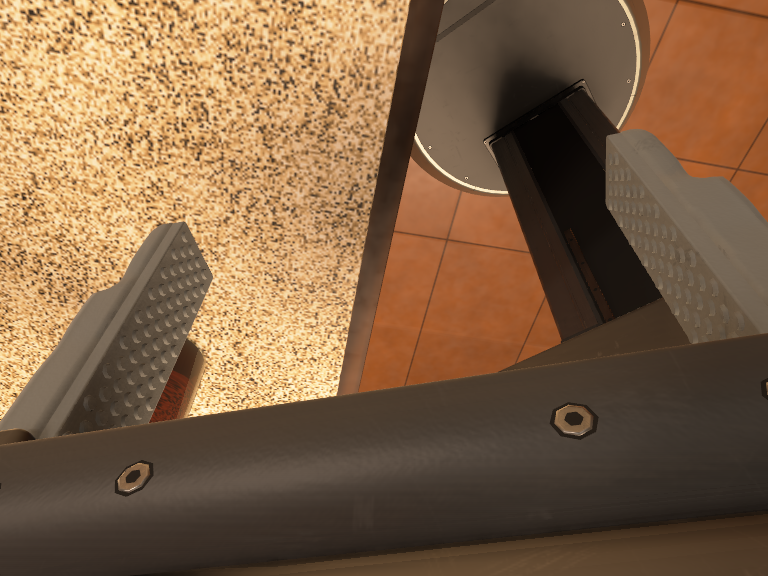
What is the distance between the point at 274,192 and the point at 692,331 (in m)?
0.452

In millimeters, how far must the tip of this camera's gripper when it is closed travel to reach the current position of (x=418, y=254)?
1549

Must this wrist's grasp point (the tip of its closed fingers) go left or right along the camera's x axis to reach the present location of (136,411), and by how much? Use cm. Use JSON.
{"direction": "left", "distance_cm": 5.4}

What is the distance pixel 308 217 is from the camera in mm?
531

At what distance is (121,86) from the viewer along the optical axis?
458 mm

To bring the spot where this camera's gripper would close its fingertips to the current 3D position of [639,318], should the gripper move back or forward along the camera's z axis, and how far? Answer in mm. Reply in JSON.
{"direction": "forward", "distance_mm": 261}

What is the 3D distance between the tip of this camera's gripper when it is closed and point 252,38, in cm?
34.9

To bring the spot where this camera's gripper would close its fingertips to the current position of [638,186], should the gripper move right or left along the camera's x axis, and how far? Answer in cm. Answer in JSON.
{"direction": "right", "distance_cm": 5.1}

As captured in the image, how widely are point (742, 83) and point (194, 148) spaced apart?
4.692 feet

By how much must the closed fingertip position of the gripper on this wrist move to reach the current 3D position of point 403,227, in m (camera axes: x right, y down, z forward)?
(0.055, -0.156, 1.487)

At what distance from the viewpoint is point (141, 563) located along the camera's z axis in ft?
0.187

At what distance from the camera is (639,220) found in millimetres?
122

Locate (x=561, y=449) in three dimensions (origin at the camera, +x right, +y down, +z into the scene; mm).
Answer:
(18, 16, 56)

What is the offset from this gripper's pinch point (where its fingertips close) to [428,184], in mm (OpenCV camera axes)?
(121, -266, 1403)

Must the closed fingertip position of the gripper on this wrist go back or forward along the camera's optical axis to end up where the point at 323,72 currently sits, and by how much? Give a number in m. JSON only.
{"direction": "forward", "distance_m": 0.299}

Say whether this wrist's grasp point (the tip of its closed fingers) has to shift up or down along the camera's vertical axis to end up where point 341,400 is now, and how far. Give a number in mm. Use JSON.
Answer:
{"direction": "down", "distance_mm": 34}

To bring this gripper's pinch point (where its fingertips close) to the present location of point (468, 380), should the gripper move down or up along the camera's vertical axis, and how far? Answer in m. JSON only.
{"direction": "down", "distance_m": 0.031}

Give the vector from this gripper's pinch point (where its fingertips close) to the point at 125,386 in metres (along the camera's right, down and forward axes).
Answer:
(-0.055, 0.041, -0.035)

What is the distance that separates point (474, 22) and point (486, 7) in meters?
0.033

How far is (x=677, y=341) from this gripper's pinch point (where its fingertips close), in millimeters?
307
